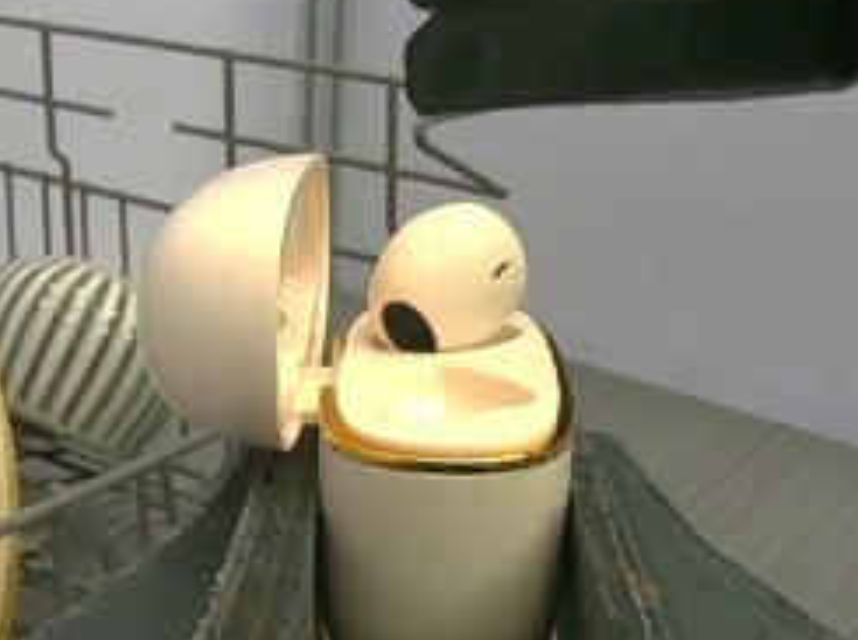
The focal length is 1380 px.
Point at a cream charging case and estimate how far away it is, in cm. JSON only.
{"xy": [446, 449], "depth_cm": 11.3}
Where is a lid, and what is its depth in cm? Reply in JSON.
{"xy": [236, 285], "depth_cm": 11.1}
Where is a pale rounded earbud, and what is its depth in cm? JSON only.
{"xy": [453, 267], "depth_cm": 13.0}
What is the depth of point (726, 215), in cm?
89.5
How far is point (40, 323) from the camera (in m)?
0.59
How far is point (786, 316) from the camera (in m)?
0.89
